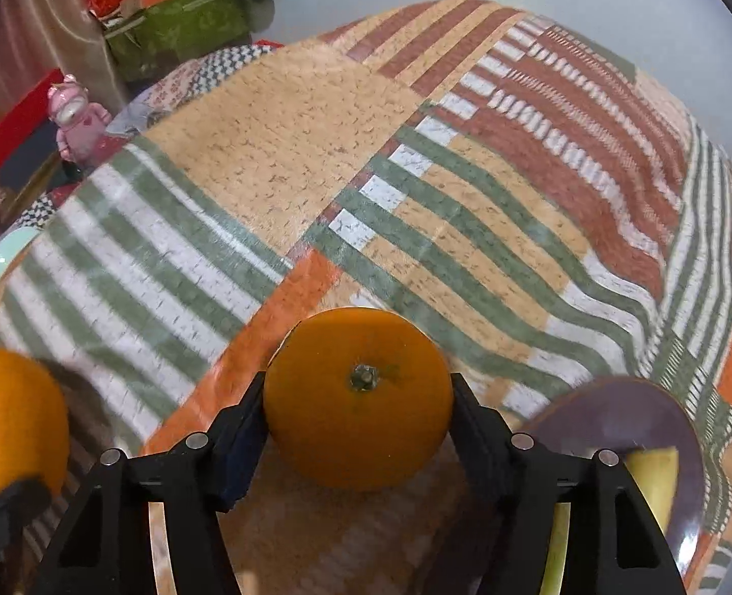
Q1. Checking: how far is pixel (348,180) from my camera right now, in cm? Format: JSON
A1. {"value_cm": 15}

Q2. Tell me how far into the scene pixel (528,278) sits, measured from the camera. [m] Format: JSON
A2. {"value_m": 0.15}

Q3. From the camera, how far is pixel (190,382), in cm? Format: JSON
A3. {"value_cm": 11}

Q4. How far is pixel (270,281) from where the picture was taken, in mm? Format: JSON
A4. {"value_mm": 134}

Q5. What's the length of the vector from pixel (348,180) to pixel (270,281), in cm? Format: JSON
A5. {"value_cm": 6}

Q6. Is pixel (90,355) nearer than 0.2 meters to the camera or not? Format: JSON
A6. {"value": true}

